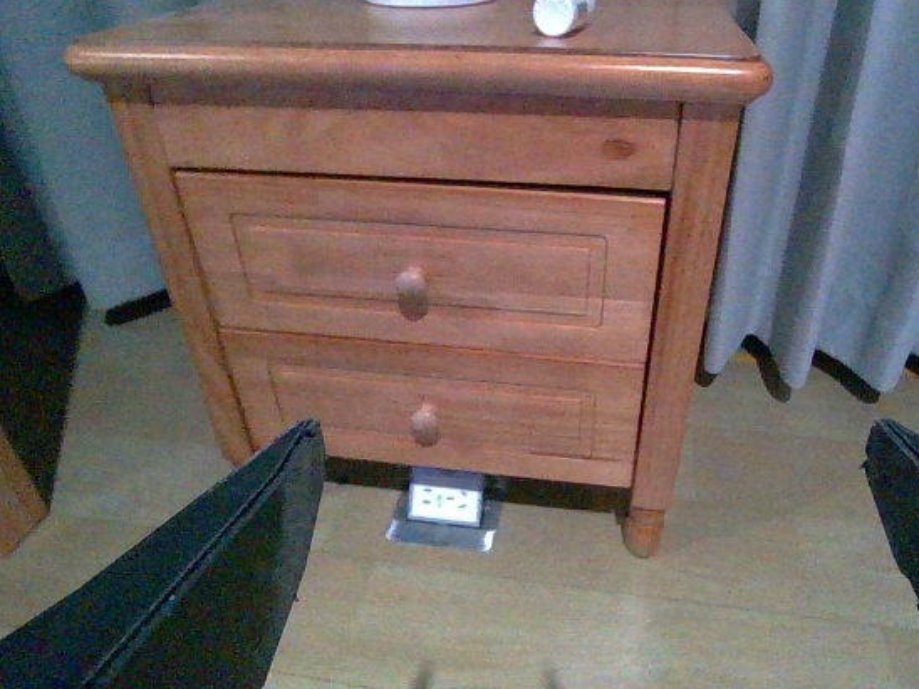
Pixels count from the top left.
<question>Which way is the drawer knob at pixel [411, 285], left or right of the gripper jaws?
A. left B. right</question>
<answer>A</answer>
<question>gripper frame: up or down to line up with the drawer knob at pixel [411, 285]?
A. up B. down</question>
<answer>B</answer>
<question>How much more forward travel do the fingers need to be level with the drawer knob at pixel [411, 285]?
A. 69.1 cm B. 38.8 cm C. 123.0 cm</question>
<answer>B</answer>
